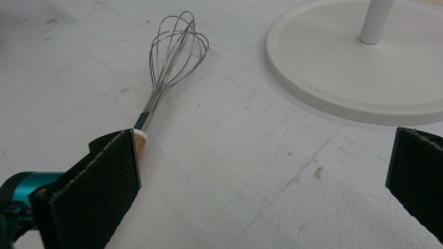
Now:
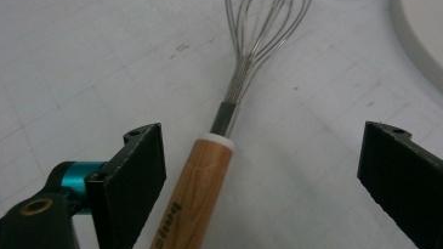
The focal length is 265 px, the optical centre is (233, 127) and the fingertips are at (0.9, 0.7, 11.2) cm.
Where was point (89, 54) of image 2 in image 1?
[58, 101]
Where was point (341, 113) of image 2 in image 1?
[227, 115]
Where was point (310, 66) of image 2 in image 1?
[209, 90]
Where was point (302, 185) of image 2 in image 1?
[198, 159]
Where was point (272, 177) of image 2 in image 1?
[178, 158]
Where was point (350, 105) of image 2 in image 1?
[233, 110]
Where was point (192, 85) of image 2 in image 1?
[128, 111]
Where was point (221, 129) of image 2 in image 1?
[139, 126]
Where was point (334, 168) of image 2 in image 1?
[221, 146]
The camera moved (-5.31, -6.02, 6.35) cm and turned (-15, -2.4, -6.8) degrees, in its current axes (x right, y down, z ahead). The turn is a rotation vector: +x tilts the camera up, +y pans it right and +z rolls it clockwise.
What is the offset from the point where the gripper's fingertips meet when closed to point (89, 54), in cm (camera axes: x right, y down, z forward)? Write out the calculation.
Match in image 1: (58, 101)
Lens distortion: small
Corrected for the turn = (58, 101) rotated by (15, 2.4, 6.8) degrees = (70, 8)
Disparity in y = 8 - 54 = -46 px
Pixels from centre = 8 - 127 = -119 px
Depth = (focal length · move down - pixels from centre · move ahead) / disparity = (265 · (-6.02) - (-119) · 6.35) / (-46) = (-1595.3 - (-755.65)) / (-46) = -839.65 / (-46) = 18.3 cm
Right of the camera ≈ -10.1 cm
Down from the camera ≈ -5.1 cm
From the fingertips = (right, down, depth) - fingertips = (-10.1, -5.1, 18.3) - (0.9, 0.7, 11.2) = (-11.0, -5.8, 7.1) cm
Would closing now pinch that exact spot? no
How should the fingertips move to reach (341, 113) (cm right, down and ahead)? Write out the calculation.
Match in image 1: (227, 115)
Lens distortion: small
Corrected for the turn = (227, 115) rotated by (15, 2.4, 6.8) degrees = (244, 43)
Disparity in x = 244 - 341 = -97 px
Pixels from centre = 244 - 233 = 11 px
Depth = (focal length · move right - pixels from centre · move ahead) / disparity = (265 · (-5.31) - 11 · 6.35) / (-97) = (-1407.15 - 69.85) / (-97) = -1477 / (-97) = 15.2 cm
Right of the camera = (x - centre x) · depth / focal length = (341 - 233) · 15.2 / 265 = 6.2 cm
Down from the camera = (y - centre y) · depth / focal length = (113 - 127) · 15.2 / 265 = -0.8 cm
From the fingertips = (right, down, depth) - fingertips = (6.2, -0.8, 15.2) - (0.9, 0.7, 11.2) = (5.3, -1.5, 4.0) cm
Would closing now pinch that exact spot? no
